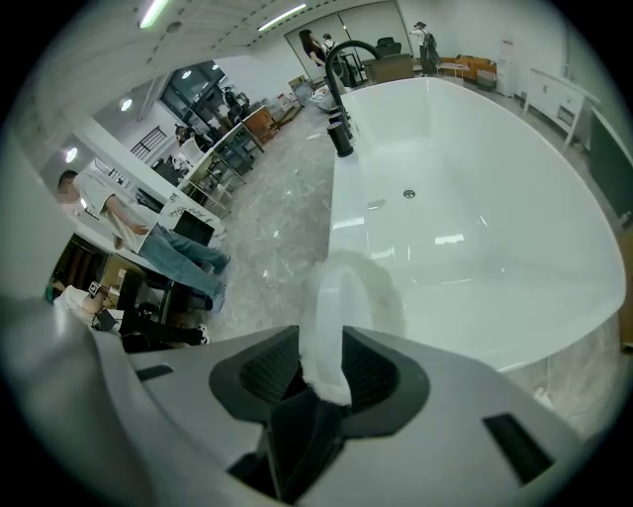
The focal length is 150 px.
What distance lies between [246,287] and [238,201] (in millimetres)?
1555

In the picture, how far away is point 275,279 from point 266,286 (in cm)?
9.4

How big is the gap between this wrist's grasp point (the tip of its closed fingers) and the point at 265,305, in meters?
1.026

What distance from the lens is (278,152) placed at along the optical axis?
2282mm

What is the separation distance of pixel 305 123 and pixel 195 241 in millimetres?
3122

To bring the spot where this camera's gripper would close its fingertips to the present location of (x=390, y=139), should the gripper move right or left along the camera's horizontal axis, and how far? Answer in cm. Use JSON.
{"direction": "right", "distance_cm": 54.6}

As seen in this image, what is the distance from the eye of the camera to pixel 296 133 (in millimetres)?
2434

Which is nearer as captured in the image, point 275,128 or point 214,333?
point 214,333

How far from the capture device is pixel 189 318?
147.2cm

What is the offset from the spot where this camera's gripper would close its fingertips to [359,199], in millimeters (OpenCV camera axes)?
(92, -176, 193)

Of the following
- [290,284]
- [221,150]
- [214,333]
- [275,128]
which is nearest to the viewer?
[290,284]

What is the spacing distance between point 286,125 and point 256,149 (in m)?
1.216

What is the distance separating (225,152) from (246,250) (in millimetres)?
2238

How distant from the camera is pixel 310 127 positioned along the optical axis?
2.279 meters

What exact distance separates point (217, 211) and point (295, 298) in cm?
253.9

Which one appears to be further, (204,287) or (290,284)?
(204,287)

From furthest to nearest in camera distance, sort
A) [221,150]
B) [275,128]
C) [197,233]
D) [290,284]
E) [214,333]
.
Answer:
[275,128]
[221,150]
[197,233]
[214,333]
[290,284]

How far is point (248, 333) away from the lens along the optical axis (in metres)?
0.978

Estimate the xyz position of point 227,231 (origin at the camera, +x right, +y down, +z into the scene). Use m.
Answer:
(-1.215, -0.355, 1.802)

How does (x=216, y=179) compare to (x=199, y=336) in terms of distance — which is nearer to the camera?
(x=199, y=336)

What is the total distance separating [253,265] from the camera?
1.249m

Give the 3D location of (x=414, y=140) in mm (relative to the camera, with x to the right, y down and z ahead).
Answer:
(730, -901, 856)

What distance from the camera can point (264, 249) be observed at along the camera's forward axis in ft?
4.174

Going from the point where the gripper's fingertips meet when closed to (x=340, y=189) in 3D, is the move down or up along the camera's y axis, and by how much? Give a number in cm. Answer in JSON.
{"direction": "up", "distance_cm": 21.2}

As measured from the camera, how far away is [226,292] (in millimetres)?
1291

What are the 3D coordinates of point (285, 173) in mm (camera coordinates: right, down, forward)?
(-433, -1072, 1742)

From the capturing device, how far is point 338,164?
375mm
